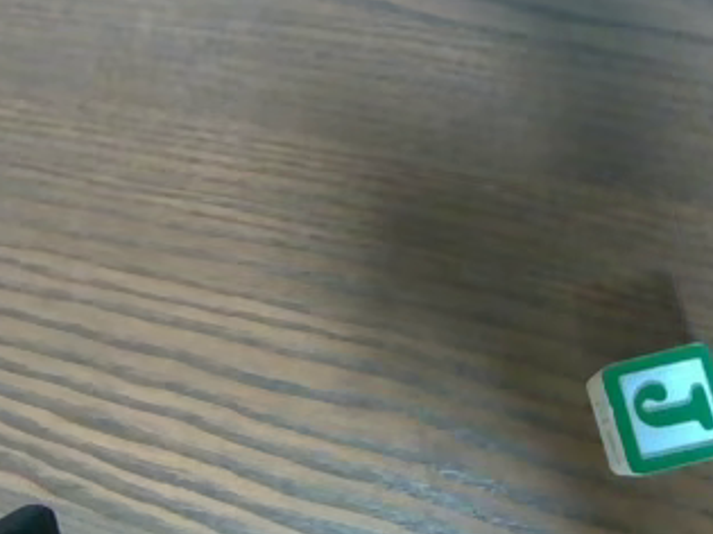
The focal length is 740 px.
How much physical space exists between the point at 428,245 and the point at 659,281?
0.07m

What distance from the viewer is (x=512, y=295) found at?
0.774ft

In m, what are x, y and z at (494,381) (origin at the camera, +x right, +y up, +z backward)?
(0.044, -0.036, -0.230)

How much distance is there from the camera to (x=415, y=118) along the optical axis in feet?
0.84

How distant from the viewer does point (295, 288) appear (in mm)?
249

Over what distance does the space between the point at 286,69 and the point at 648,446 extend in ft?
0.58

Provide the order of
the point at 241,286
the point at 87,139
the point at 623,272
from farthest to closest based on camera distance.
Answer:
the point at 87,139 > the point at 241,286 > the point at 623,272

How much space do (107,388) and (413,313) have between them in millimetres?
107

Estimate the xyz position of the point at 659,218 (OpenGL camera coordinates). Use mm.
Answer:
(98, 16, -234)

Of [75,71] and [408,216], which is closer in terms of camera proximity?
[408,216]

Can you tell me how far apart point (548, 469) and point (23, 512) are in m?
0.17

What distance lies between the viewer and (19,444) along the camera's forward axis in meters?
0.25

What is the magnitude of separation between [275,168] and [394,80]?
2.07 inches

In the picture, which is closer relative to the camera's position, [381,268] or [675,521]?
[675,521]

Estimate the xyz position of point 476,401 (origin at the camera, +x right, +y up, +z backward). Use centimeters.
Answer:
(3.8, -4.2, -22.9)

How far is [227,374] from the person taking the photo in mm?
245

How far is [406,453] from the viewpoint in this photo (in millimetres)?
229

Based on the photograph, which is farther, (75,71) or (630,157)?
(75,71)

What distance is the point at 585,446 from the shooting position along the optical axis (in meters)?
0.22

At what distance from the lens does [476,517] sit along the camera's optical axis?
22.1cm

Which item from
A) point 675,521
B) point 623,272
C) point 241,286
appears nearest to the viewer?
point 675,521

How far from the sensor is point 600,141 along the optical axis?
24.4cm

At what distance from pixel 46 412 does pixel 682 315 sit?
21.2 centimetres
